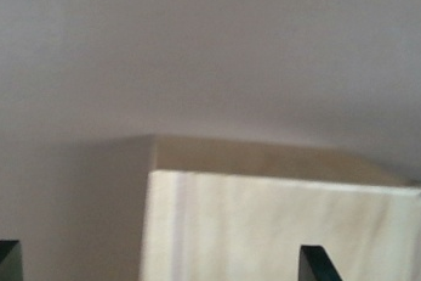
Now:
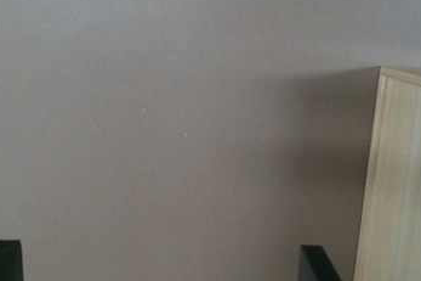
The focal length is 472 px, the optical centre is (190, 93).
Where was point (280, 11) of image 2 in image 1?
[58, 79]
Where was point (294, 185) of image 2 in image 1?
[73, 251]
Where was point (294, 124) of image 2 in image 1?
[72, 190]
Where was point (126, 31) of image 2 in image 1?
out of view
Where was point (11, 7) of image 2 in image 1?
out of view
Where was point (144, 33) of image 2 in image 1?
out of view
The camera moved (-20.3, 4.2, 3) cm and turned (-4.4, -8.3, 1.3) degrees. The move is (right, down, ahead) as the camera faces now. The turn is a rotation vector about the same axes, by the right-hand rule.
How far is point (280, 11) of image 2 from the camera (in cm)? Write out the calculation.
In image 1: (58, 79)
Lens distortion: small
Without the rotation = (58, 79) rotated by (4.4, 8.3, -1.3) degrees = (128, 46)
Shift in x = 128 - 280 = -152 px
Pixels from centre = 128 - 190 = -62 px
Depth = (focal length * move right - pixels from centre * move ahead) / shift = (472 * (-20.3) - (-62) * 3) / (-152) = (-9581.6 - (-186)) / (-152) = -9395.6 / (-152) = 61.8 cm
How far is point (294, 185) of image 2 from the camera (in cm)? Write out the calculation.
In image 1: (73, 251)
Lens distortion: small
Without the rotation = (73, 251) rotated by (4.4, 8.3, -1.3) degrees = (148, 210)
Shift in x = 148 - 294 = -146 px
Pixels from centre = 148 - 190 = -42 px
Depth = (focal length * move right - pixels from centre * move ahead) / shift = (472 * (-20.3) - (-42) * 3) / (-146) = (-9581.6 - (-126)) / (-146) = -9455.6 / (-146) = 64.8 cm
